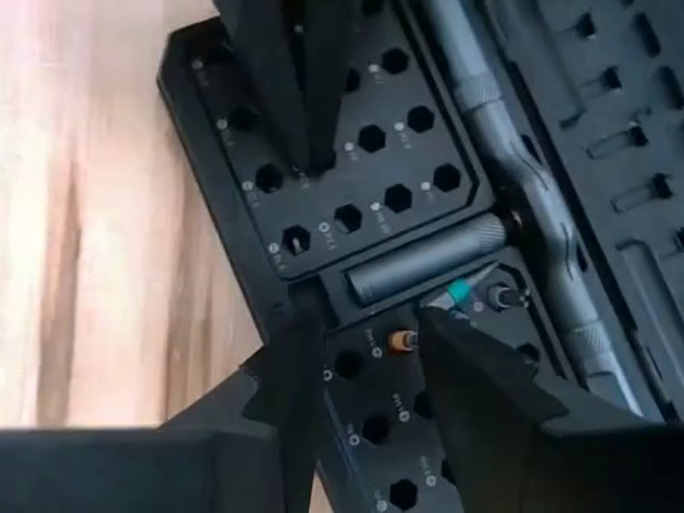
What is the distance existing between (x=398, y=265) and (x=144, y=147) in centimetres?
7.9

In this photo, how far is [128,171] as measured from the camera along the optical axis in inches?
5.04

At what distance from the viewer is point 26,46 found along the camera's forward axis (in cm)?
12.7

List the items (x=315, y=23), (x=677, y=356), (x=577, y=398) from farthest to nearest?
(x=677, y=356), (x=315, y=23), (x=577, y=398)

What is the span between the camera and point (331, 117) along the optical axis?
0.391 ft

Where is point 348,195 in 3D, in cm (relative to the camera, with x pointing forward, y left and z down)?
(13.3, -0.2, -1.7)

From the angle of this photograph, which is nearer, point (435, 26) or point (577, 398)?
point (577, 398)

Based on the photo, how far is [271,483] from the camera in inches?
2.13

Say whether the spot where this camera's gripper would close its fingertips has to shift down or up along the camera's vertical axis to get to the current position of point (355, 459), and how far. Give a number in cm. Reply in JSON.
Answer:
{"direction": "down", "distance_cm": 3.6}

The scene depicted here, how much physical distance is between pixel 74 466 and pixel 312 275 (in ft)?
0.32

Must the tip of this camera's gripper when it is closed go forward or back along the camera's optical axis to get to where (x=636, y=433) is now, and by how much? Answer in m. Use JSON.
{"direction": "back", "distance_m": 0.066}

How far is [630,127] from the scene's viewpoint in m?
0.15

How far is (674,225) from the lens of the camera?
0.15m

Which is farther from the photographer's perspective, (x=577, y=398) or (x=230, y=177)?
(x=230, y=177)

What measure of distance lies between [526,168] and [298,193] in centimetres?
6.7

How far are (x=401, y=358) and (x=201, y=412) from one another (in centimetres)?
7.8

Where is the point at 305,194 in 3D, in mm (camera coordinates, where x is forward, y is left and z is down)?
(132, 10, -18)

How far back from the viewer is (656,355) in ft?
0.46

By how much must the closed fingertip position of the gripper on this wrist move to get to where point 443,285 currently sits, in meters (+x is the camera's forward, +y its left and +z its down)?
(0.024, -0.021, -0.011)

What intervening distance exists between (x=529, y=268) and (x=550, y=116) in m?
0.05

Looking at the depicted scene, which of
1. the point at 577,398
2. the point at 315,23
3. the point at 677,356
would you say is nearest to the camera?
the point at 577,398

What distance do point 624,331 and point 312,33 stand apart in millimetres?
122

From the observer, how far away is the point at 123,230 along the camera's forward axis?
5.00 inches

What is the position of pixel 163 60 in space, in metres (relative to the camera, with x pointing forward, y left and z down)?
(0.130, 0.051, -0.056)

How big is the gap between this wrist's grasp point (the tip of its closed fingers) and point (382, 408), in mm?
31

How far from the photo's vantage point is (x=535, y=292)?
0.450 ft

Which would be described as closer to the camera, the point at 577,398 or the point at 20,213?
the point at 577,398
